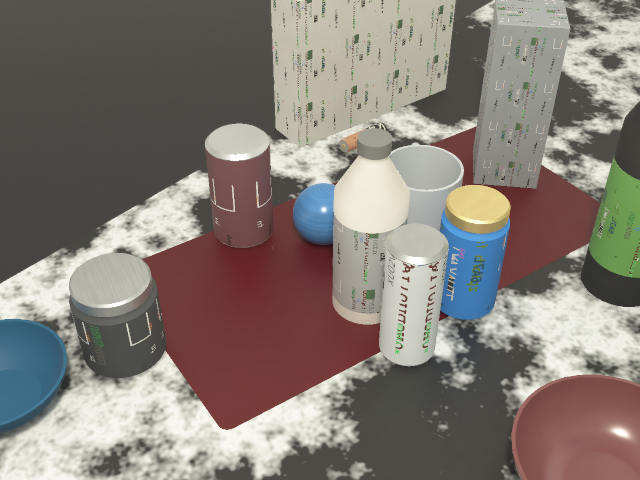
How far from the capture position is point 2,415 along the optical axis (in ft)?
2.321

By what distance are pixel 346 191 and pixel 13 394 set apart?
348mm

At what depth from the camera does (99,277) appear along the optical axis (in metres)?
0.710

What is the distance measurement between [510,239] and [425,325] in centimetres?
22.6

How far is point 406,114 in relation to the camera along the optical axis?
109.8 centimetres

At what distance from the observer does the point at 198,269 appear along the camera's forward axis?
858mm

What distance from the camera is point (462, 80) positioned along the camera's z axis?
117.0 centimetres

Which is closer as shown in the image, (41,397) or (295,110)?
(41,397)

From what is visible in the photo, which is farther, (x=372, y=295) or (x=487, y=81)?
(x=487, y=81)

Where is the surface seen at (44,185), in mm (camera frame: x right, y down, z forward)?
(-799, -158, 2359)

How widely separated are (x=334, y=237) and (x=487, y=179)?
11.37 inches

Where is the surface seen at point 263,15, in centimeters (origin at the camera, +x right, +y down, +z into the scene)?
(-22.5, -89.3, 323.5)

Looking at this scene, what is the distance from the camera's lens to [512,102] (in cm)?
90.0

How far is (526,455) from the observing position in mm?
658

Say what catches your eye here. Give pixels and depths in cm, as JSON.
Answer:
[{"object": "ball", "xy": [315, 213], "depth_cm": 84.5}]

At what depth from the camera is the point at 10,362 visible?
29.47 inches

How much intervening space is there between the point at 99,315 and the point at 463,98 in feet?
2.107

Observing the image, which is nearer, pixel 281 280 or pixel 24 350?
pixel 24 350
